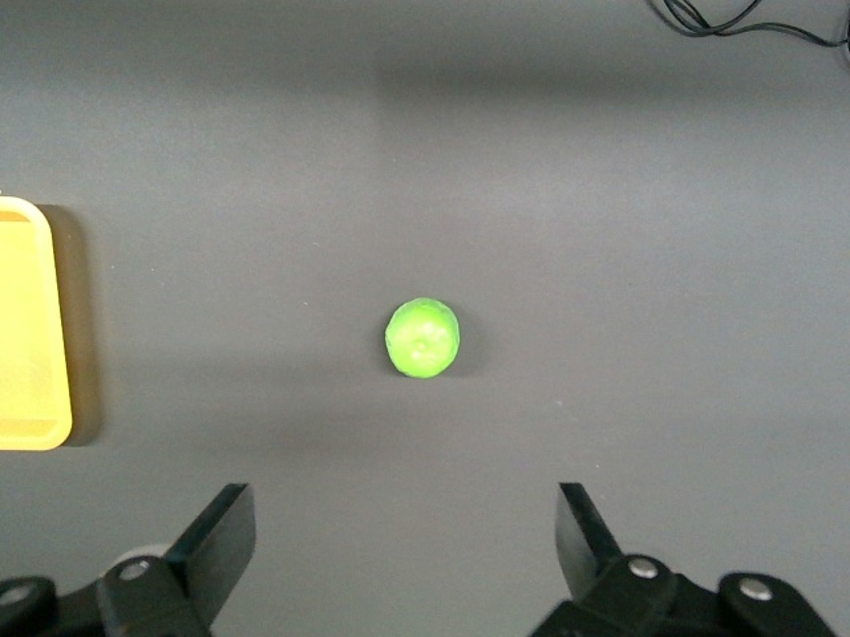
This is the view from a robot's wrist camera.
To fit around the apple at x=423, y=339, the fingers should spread 0.07 m.
